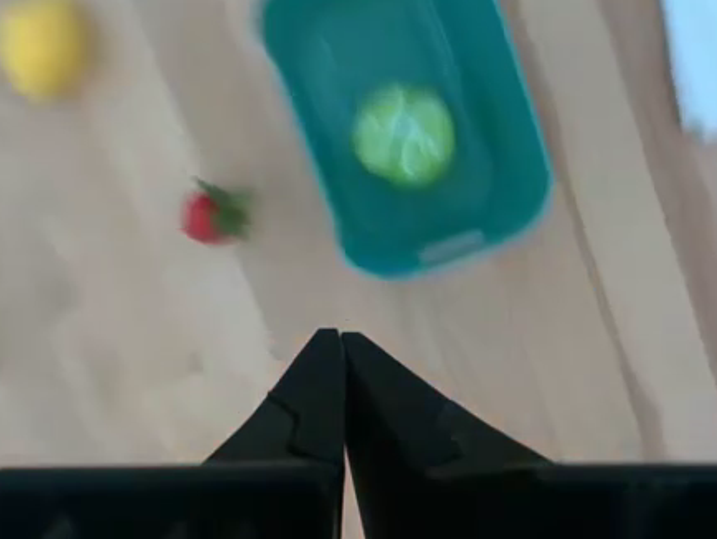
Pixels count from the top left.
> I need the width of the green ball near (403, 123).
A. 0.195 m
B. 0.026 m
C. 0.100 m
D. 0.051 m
D
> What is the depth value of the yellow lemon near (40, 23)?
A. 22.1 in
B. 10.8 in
B
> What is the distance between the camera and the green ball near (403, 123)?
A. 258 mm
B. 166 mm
A
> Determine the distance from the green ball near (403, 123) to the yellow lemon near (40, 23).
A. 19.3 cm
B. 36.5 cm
A
